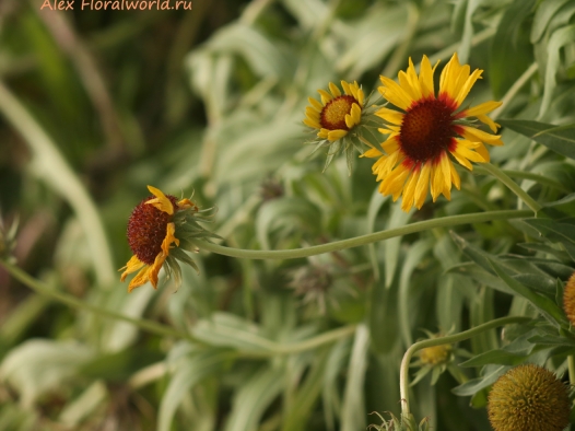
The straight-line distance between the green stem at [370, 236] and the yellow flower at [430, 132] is 4.6 cm.
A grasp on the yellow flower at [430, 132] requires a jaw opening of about 6.2 cm.
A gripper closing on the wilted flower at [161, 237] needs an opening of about 4.0 cm.
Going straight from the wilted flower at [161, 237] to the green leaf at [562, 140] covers 17.2 cm.
